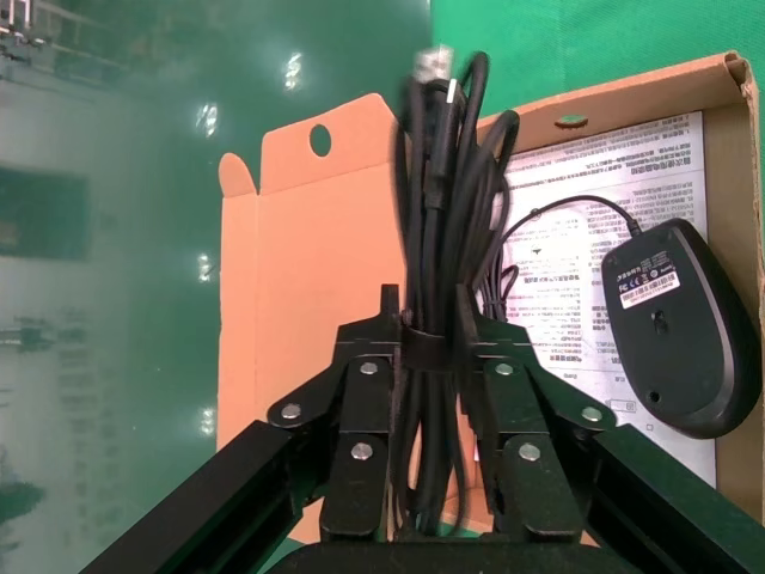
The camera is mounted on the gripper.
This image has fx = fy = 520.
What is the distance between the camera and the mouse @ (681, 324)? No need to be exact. ~0.25 m
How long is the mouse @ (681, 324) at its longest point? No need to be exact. ~0.11 m
